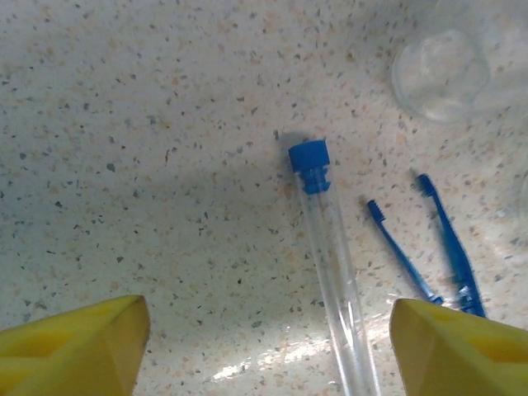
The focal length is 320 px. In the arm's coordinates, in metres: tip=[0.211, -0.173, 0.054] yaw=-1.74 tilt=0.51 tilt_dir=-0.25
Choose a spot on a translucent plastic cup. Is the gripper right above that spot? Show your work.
Translucent plastic cup: pixel (460, 68)
Where the gripper would land: (264, 280)
Error right in the image ≈ 0.086 m
Error up in the image ≈ 0.094 m
Image right, in the arm's axes = (cos(yaw), sin(yaw)) = (cos(-1.74), sin(-1.74)) = (-0.168, -0.986)
Image up, in the arm's axes = (-sin(yaw), cos(yaw)) = (0.986, -0.168)
Move = error right * image right + error up * image up = 0.086 * (-0.168, -0.986) + 0.094 * (0.986, -0.168) = (0.078, -0.101) m
New position = tip + move = (0.211, -0.173) + (0.078, -0.101) = (0.289, -0.274) m
Distance to move = sqrt(0.078^2 + (-0.101)^2) = 0.128 m
Lined up (within 0.02 m)? 0.128 >= 0.02, so no
